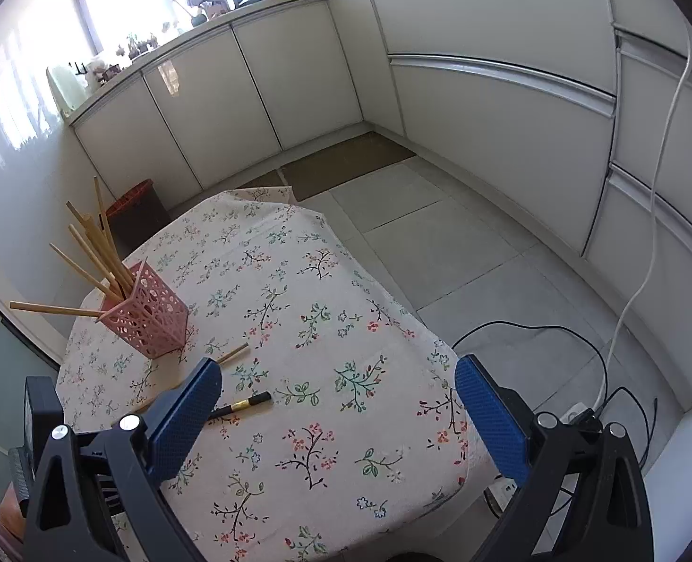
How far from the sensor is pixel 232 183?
1219 millimetres

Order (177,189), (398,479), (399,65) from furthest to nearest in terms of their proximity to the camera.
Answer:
(177,189) > (399,65) > (398,479)

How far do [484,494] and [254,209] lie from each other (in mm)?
607

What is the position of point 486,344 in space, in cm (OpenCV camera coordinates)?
(26.0, 11.7, 48.7)

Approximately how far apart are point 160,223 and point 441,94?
3.526 feet

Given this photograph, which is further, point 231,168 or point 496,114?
point 231,168

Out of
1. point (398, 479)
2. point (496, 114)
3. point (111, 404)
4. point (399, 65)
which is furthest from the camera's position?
point (399, 65)

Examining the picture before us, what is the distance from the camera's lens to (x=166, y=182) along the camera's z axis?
3.503 feet

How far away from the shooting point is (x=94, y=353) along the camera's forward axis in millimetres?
362

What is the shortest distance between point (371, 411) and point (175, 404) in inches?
6.90

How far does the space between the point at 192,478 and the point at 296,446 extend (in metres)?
0.117

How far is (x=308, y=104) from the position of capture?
108.7 centimetres

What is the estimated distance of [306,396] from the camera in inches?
9.54

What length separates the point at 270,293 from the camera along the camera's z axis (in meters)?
0.340

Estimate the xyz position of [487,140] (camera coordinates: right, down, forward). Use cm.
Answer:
(33.4, -32.9, 56.9)

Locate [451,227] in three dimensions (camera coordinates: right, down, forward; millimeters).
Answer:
(274, -138, 715)

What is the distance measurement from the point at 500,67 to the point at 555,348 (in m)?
0.548

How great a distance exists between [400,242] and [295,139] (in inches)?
31.15

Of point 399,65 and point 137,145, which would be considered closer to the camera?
point 399,65

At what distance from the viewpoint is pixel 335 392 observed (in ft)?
0.781

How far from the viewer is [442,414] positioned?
0.656 feet

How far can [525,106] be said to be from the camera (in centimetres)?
39.8

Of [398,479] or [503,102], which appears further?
[503,102]
